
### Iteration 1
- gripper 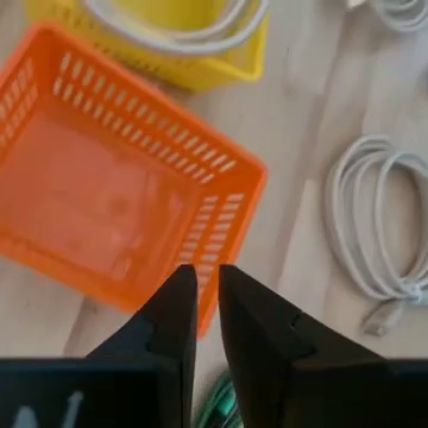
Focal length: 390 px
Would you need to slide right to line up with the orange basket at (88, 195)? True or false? false

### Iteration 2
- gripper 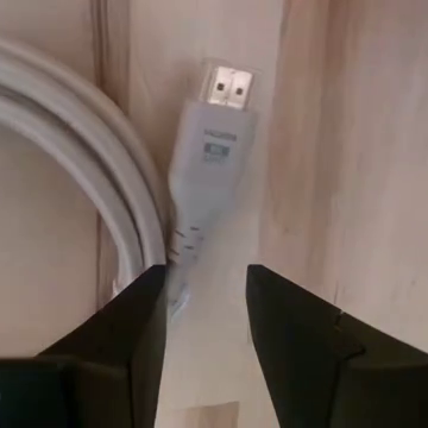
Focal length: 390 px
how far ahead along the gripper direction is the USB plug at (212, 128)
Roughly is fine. 9 millimeters
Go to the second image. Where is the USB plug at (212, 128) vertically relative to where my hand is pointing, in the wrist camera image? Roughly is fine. up by 42 millimeters

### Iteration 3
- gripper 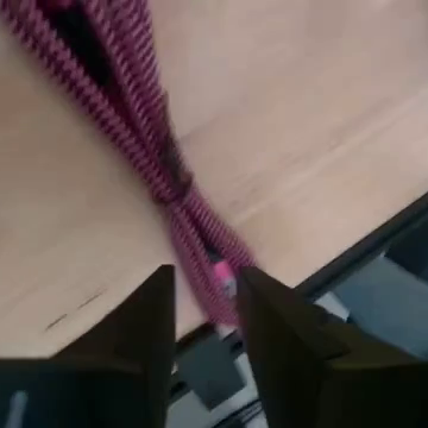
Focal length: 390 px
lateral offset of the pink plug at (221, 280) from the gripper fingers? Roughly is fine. right by 9 millimeters

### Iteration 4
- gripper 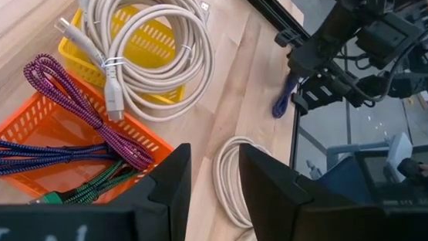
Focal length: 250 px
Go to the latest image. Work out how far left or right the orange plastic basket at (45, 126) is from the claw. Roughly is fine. left by 176 millimeters
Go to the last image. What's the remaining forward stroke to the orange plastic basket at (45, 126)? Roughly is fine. 157 millimeters
